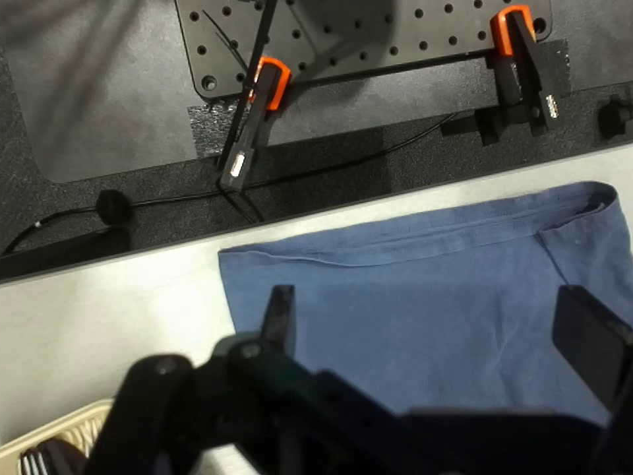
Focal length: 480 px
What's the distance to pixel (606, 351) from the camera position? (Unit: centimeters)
12.8 cm.

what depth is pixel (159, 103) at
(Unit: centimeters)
41.6 cm.

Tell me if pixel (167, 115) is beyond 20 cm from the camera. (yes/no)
Yes.

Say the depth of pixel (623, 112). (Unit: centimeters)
132.8 cm.

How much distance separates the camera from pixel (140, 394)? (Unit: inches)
3.9 in.

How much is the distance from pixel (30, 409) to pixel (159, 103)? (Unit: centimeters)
30.3 cm.

